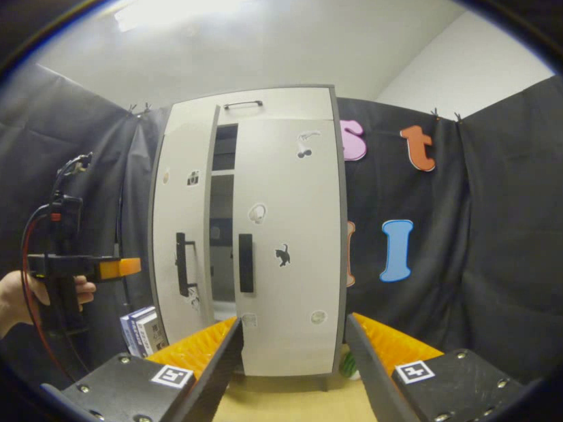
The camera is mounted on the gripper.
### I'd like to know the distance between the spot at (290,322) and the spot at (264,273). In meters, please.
0.159 meters

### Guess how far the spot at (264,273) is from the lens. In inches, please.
19.1 inches

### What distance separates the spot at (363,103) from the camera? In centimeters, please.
94.9 centimeters

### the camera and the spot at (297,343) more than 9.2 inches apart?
Yes

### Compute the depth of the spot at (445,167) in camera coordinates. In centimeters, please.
87.0 centimeters

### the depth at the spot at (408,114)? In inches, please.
36.4 inches

